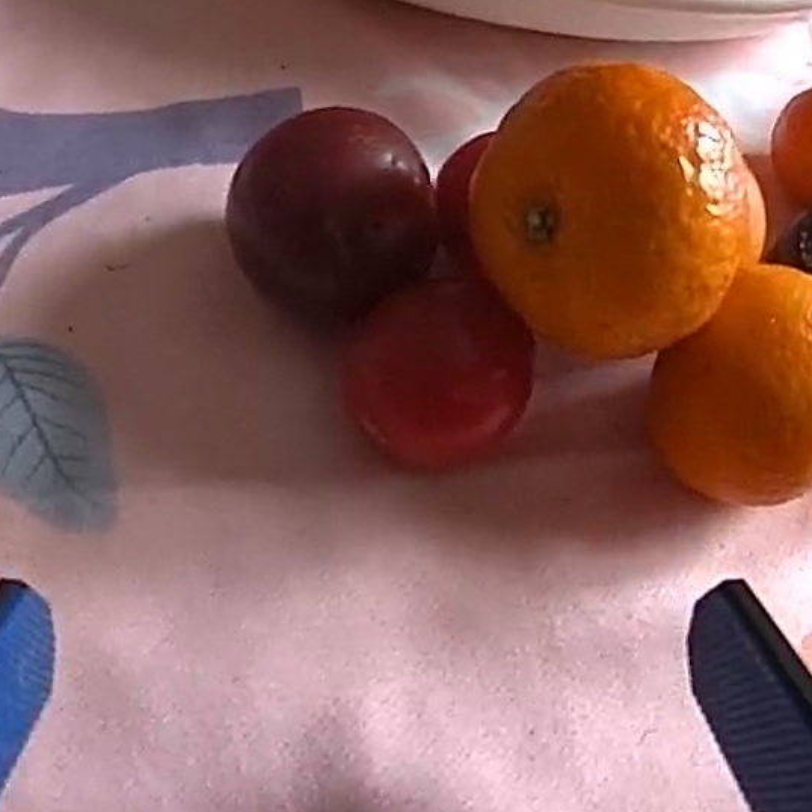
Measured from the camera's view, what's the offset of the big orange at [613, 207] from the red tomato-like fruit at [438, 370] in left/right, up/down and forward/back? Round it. 2 centimeters right; 2 centimeters up; 2 centimeters back
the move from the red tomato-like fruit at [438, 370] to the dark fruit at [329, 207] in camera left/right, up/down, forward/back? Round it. 2 centimeters left; 3 centimeters up; 1 centimeter forward
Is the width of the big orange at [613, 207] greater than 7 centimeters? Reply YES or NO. NO
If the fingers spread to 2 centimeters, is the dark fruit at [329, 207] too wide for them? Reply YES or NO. YES
